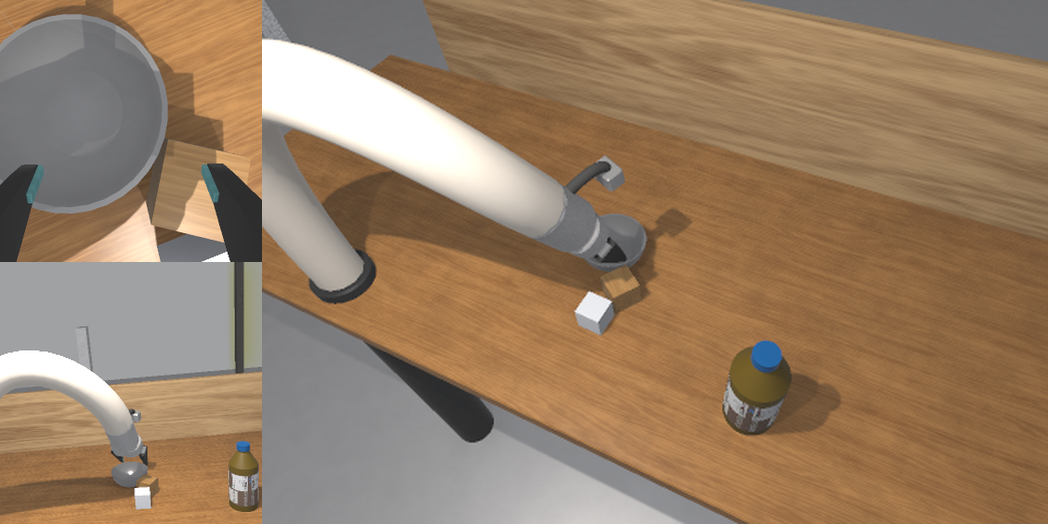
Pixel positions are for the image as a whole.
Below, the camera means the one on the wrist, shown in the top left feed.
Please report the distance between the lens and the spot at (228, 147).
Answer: Maybe 19 centimetres.
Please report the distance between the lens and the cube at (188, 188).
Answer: Maybe 15 centimetres.
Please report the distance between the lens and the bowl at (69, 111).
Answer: Maybe 19 centimetres.
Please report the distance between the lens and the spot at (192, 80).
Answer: Maybe 19 centimetres.
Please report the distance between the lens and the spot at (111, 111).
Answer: Maybe 19 centimetres.
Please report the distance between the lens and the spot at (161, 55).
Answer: Maybe 19 centimetres.
